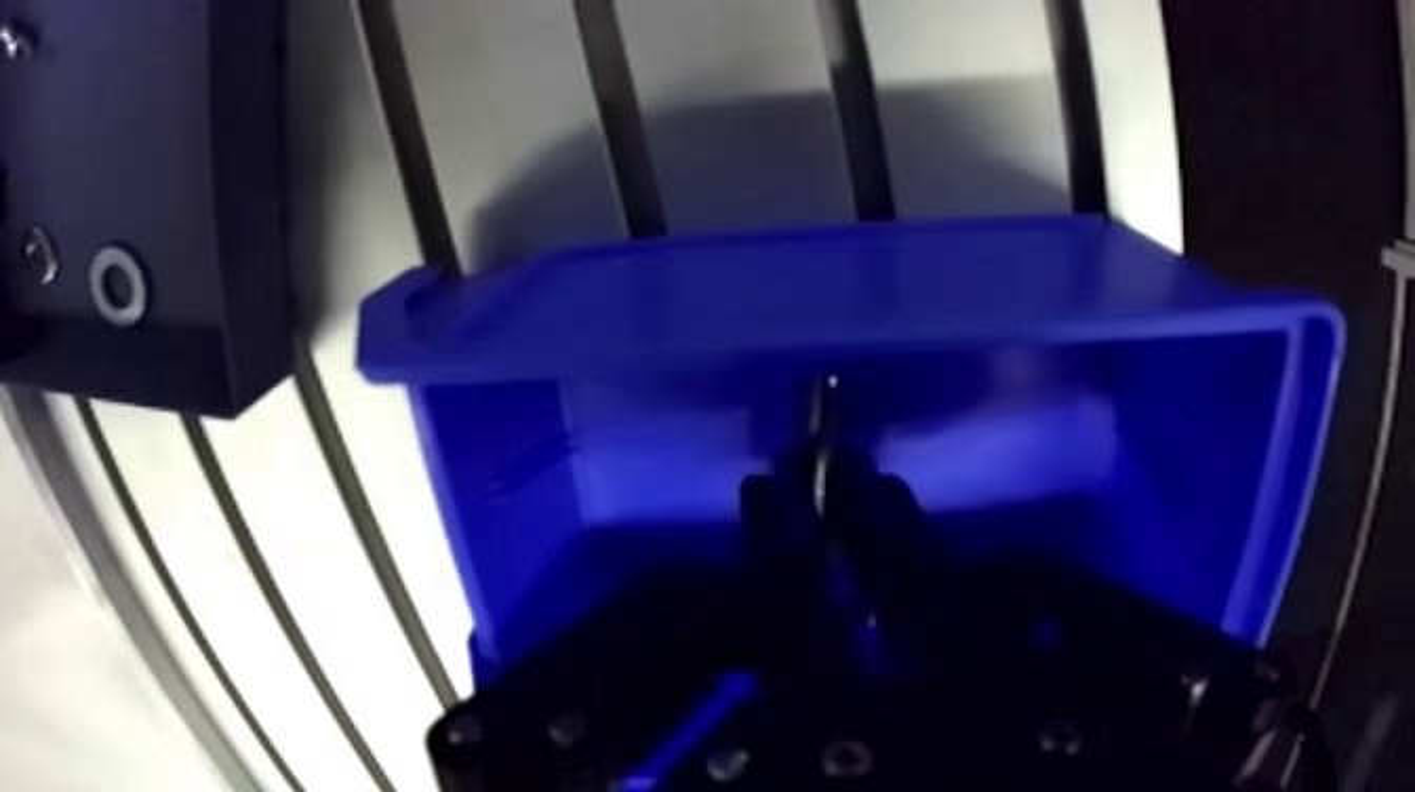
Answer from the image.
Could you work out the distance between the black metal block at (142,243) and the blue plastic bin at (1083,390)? 24.8 centimetres
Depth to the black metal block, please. 18.4 centimetres
